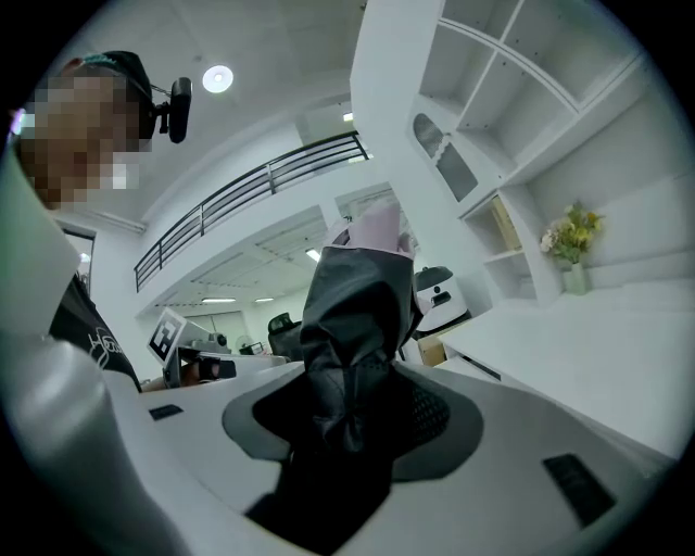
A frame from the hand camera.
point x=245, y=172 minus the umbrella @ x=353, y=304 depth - 7.7 ft
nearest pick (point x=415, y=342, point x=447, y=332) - point x=447, y=332
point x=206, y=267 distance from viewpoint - 7.5 ft
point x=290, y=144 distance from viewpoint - 8.2 ft
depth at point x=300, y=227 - 9.3 ft
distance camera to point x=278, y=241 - 9.7 ft
